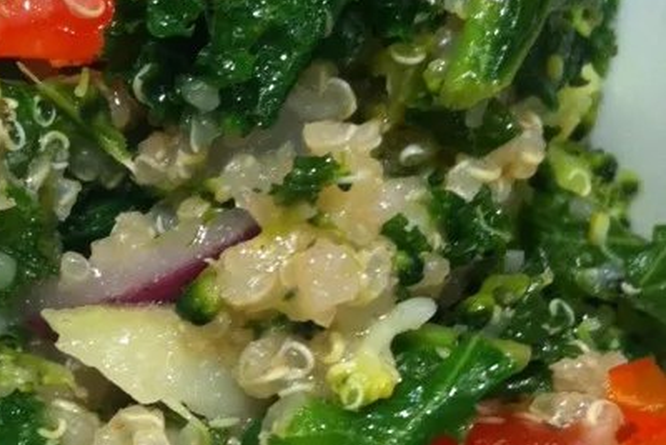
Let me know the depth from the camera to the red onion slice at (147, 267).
25.3 centimetres

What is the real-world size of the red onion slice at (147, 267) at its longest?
2.8 centimetres

